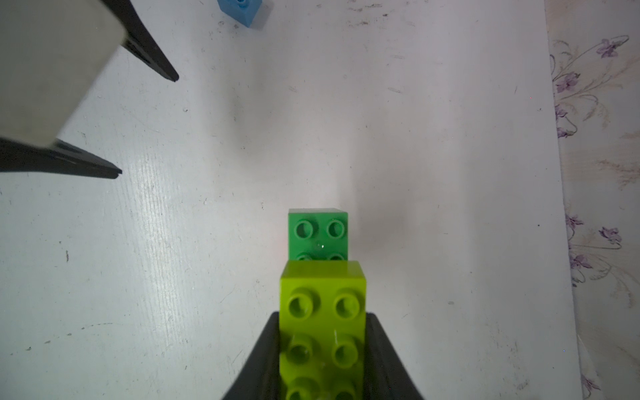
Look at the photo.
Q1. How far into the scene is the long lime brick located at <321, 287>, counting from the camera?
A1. 7.9 cm

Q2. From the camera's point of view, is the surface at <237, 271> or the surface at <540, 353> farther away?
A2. The surface at <540, 353>

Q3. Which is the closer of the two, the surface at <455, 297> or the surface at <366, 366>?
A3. The surface at <366, 366>

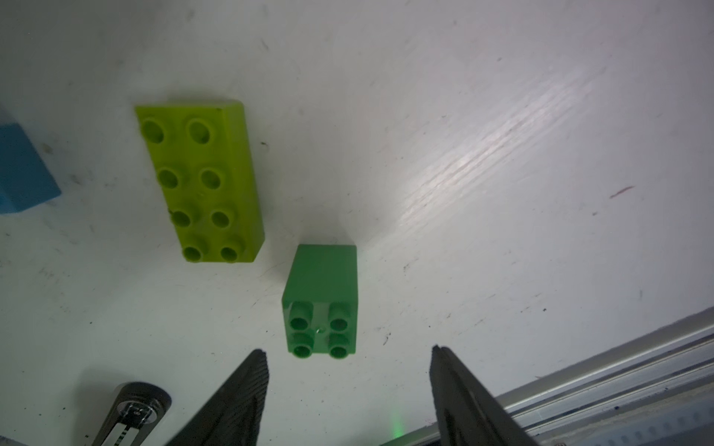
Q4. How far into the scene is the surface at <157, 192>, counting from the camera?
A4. 12.1 cm

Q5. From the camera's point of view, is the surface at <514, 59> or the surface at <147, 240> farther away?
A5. The surface at <147, 240>

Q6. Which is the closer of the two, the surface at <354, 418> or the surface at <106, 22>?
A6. The surface at <106, 22>

